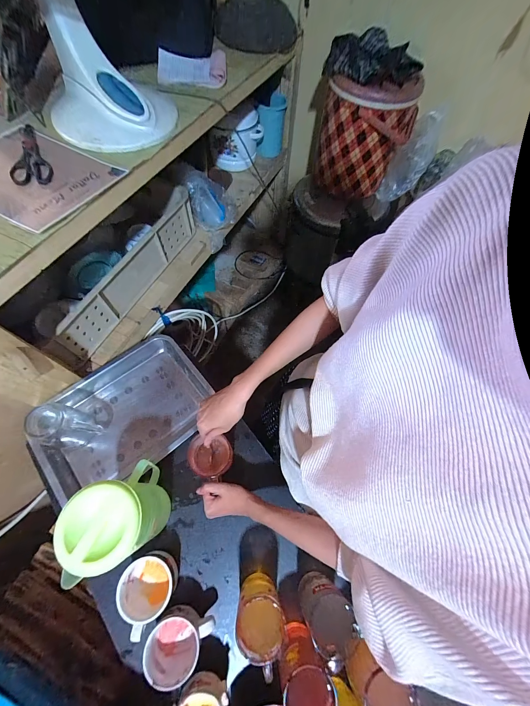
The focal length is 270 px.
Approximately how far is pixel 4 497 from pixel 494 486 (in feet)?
3.026

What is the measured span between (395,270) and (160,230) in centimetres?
71.4

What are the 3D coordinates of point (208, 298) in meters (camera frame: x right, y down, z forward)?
(-0.282, -0.273, 1.360)

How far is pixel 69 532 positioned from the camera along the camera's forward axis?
0.360 m

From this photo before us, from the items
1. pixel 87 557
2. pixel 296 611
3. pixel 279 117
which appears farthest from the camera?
pixel 279 117

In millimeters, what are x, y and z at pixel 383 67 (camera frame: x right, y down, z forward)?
(372, -900, 857)

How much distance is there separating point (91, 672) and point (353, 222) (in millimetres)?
1395

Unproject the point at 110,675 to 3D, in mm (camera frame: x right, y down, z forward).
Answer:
(-298, 623, 527)

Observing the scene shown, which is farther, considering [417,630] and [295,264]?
[295,264]

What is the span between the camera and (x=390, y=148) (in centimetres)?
96.1

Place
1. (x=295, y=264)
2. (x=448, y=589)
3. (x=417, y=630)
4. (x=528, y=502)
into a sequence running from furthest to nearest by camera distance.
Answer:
1. (x=295, y=264)
2. (x=417, y=630)
3. (x=448, y=589)
4. (x=528, y=502)

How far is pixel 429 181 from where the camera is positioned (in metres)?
1.099

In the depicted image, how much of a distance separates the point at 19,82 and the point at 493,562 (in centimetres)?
106.4

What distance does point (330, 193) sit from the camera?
105.9 centimetres

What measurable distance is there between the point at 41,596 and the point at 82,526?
41.7 cm

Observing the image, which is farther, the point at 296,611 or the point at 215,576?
the point at 296,611

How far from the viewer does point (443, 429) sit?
213 millimetres

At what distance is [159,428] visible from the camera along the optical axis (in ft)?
1.997

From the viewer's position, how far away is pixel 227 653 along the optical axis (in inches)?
18.28

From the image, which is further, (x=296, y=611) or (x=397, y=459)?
(x=296, y=611)

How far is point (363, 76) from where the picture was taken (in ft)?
2.750

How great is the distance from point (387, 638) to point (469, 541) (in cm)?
14.6

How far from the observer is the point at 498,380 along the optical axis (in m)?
0.188
